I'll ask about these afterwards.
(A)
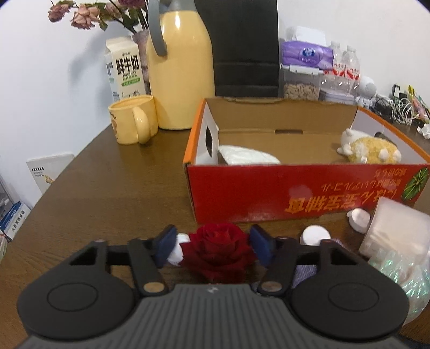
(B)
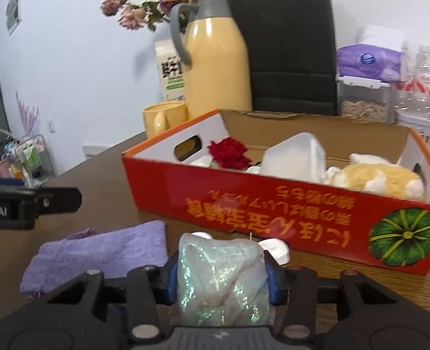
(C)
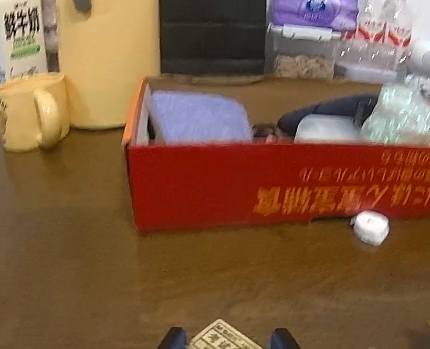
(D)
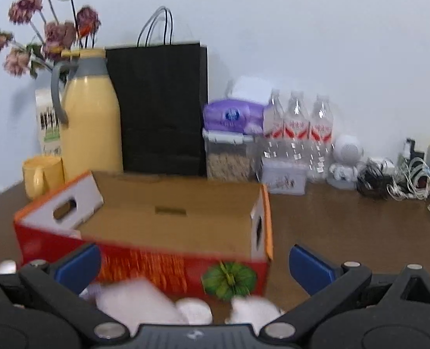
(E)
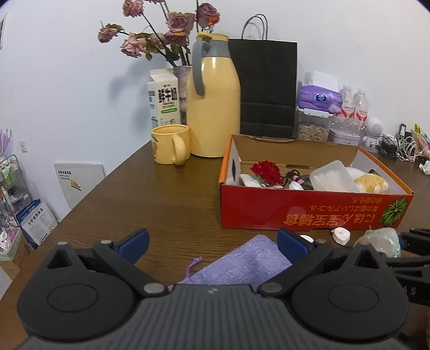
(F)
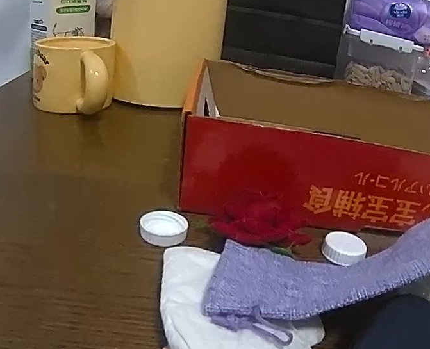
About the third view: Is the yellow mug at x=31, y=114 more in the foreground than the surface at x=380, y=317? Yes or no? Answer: No.
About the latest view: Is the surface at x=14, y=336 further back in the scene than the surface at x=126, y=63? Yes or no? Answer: No.
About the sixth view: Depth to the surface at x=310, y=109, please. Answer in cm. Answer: Looks like 53.3 centimeters.
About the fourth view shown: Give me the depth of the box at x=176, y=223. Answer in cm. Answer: The camera is 49.0 centimeters from the box at x=176, y=223.
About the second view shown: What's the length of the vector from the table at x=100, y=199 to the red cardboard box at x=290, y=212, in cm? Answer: Best guess: 27.1 centimeters.
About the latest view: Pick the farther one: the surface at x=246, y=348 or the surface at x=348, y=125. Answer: The surface at x=348, y=125, by depth.
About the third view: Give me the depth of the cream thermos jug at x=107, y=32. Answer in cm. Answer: Roughly 45.3 centimeters.
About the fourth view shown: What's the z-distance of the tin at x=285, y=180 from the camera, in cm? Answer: The camera is 64.1 centimeters from the tin at x=285, y=180.
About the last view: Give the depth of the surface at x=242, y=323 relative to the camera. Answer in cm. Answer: Roughly 20.3 centimeters from the viewpoint.
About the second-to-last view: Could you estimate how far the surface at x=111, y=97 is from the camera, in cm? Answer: Estimated at 72.0 centimeters.
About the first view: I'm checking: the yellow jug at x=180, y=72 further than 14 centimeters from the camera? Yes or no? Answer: Yes.
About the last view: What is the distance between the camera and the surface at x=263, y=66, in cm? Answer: About 68.9 centimeters.
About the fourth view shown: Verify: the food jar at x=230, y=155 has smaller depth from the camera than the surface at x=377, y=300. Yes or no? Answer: No.
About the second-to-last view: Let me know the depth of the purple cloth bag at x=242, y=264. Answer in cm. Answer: Depth: 21.3 centimeters.
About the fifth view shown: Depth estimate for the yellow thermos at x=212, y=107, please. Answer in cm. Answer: Somewhere near 44.6 centimeters.
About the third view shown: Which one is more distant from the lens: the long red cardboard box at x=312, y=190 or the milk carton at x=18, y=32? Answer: The milk carton is more distant.
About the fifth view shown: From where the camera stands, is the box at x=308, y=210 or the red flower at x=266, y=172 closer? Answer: That would be the box.
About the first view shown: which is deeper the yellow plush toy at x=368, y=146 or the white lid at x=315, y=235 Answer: Looks like the yellow plush toy.
